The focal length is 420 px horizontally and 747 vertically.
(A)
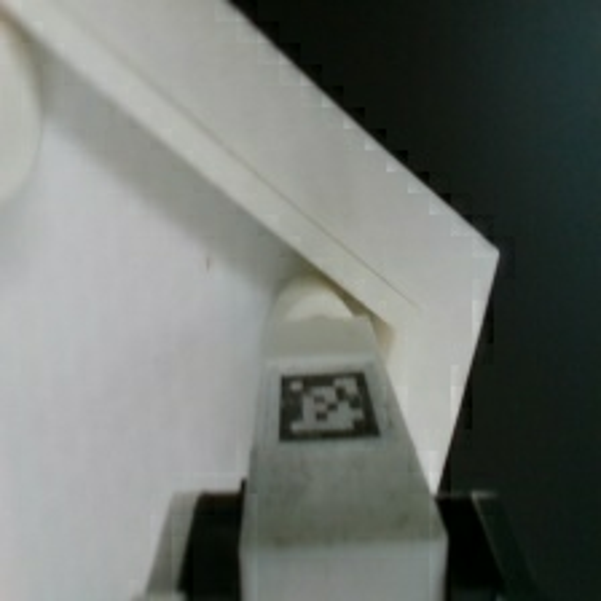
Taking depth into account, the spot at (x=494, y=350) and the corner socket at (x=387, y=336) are 5.9 centimeters apart.
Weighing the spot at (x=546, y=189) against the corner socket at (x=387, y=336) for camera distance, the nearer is the corner socket at (x=387, y=336).
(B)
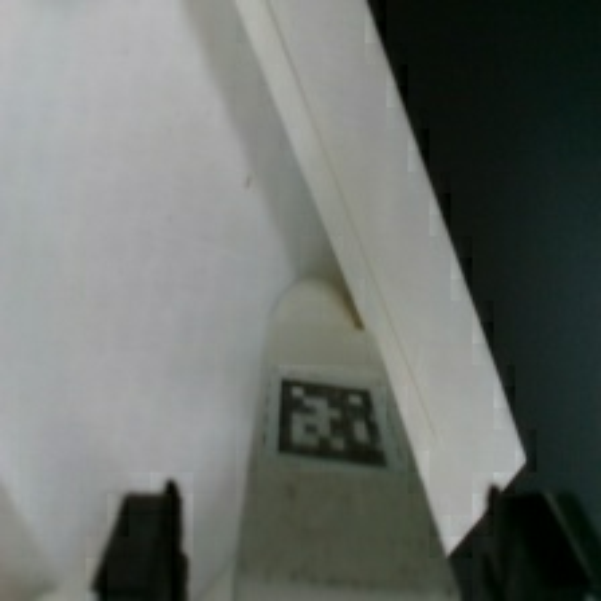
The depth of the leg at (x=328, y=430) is 8.0 centimeters.
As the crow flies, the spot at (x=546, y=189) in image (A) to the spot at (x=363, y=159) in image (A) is 8.5 centimeters.
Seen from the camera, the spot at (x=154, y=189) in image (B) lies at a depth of 13.7 centimeters.
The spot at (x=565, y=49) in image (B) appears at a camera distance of 13.6 centimeters.
